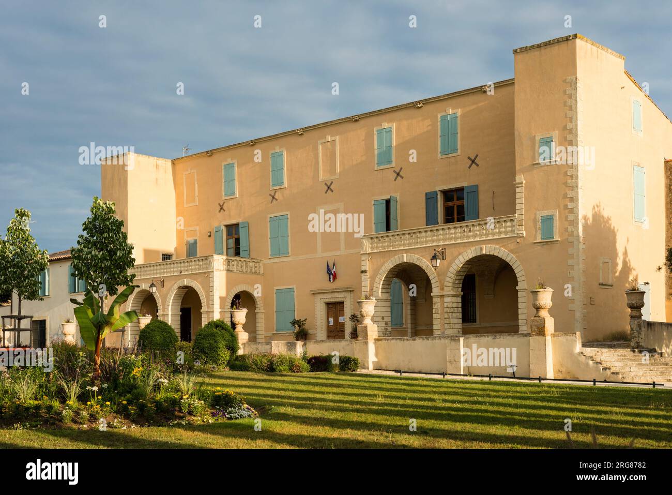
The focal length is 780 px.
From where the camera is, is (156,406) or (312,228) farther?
(312,228)

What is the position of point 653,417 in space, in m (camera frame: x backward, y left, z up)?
(-13.45, -5.47, -2.93)

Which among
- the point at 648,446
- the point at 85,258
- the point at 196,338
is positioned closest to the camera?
the point at 648,446

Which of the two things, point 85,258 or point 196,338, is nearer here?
point 196,338

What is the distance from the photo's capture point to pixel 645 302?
30.3 meters

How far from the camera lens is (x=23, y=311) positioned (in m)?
46.8

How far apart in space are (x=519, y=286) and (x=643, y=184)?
738 cm

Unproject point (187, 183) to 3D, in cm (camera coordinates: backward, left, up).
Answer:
(-4162, 788, 338)

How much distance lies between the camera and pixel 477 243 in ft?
93.6

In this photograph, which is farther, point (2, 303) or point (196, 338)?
point (2, 303)

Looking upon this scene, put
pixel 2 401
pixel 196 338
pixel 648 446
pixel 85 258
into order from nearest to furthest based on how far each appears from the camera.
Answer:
pixel 648 446, pixel 2 401, pixel 196 338, pixel 85 258

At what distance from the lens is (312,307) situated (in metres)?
35.6

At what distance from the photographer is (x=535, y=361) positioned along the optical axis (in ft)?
73.8

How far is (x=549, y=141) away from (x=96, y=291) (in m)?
19.0

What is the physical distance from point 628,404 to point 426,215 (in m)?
17.7

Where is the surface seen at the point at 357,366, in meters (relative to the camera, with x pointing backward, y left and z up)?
(-25.92, -0.73, -3.94)

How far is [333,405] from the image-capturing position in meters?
15.2

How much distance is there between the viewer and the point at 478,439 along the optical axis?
11250 mm

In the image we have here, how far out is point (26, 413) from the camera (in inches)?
510

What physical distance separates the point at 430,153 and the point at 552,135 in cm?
632

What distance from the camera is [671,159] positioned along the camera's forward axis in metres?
33.7

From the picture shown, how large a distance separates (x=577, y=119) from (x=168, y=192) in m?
22.9

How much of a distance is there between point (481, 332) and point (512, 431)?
750 inches
